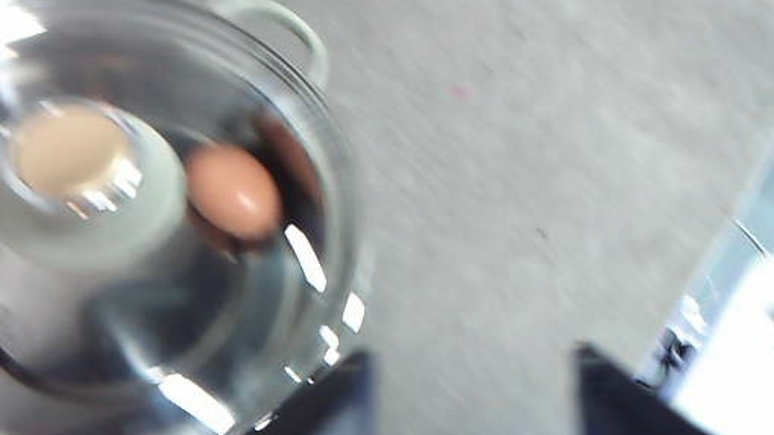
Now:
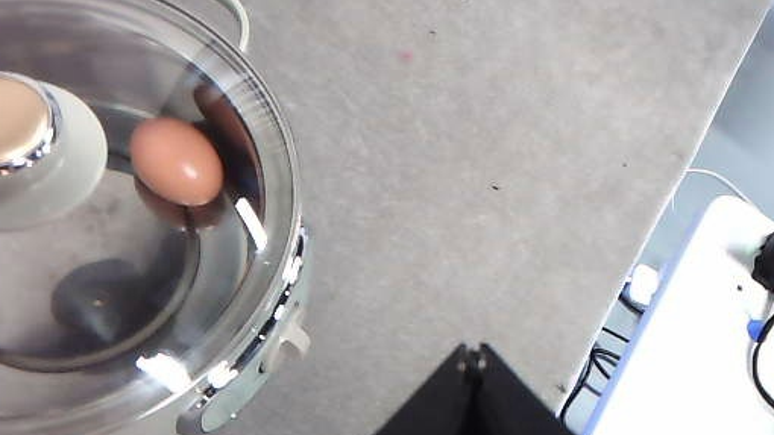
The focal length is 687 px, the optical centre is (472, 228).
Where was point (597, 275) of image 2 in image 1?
[635, 327]
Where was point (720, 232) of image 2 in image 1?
[762, 294]
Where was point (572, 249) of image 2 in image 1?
[614, 301]
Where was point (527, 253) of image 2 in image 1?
[569, 303]
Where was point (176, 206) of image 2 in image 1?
[226, 234]
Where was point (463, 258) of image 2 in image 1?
[505, 303]
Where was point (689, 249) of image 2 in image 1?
[732, 310]
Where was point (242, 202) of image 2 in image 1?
[293, 230]
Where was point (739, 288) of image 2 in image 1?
out of view
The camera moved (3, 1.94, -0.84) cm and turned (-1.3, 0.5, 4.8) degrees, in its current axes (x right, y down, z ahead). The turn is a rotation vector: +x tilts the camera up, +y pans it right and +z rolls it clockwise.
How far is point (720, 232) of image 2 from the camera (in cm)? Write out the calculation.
Match in image 1: (762, 294)
Lens distortion: small
With the camera's turn undone = (762, 294) rotated by (1.3, -0.5, -4.8) degrees = (758, 254)
Parallax in x = 758 - 720 = 38 px
Pixels from centre = 758 - 472 = 286 px
Depth = (focal length * move right - pixels from centre * move ahead) / parallax = (687 * 3 - 286 * (-0.84)) / 38 = (2061 - (-240.24)) / 38 = 2301.24 / 38 = 60.6 cm
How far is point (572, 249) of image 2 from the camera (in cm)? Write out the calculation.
Match in image 1: (614, 301)
Lens distortion: small
With the camera's turn undone = (614, 301) rotated by (1.3, -0.5, -4.8) degrees = (612, 273)
Parallax in x = 612 - 572 = 40 px
Pixels from centre = 612 - 472 = 140 px
Depth = (focal length * move right - pixels from centre * move ahead) / parallax = (687 * 3 - 140 * (-0.84)) / 40 = (2061 - (-117.6)) / 40 = 2178.6 / 40 = 54.5 cm
